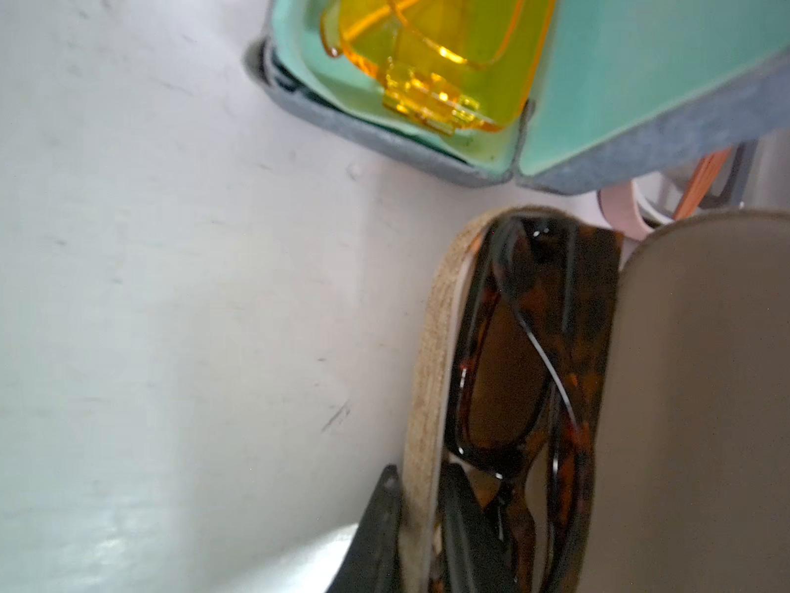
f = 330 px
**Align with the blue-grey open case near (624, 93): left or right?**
It's right for the blue-grey open case near (624, 93).

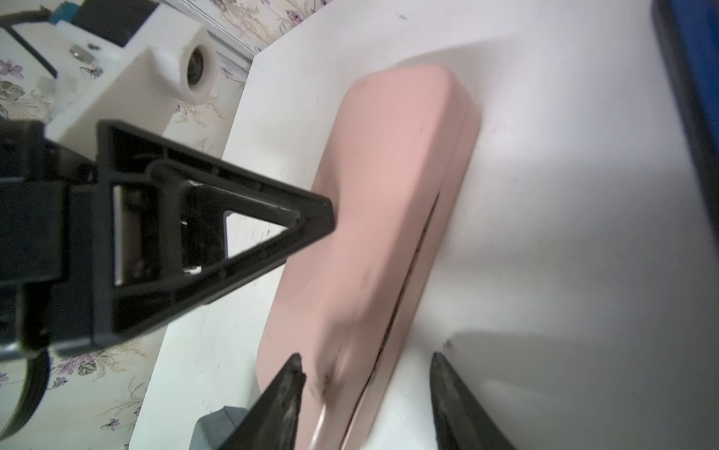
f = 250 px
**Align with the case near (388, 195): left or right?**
It's right for the case near (388, 195).

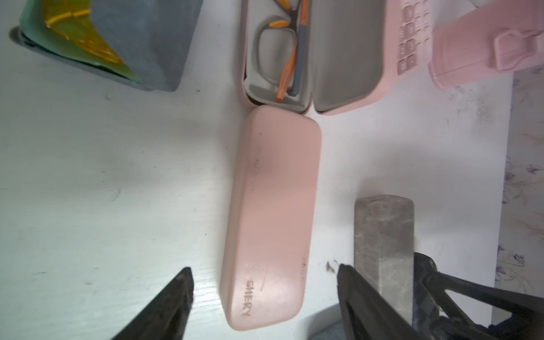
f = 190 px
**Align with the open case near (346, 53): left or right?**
It's right for the open case near (346, 53).

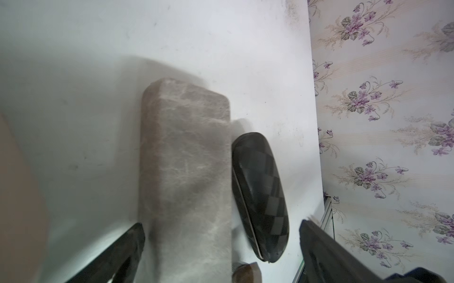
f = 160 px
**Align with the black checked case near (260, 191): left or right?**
It's right for the black checked case near (260, 191).

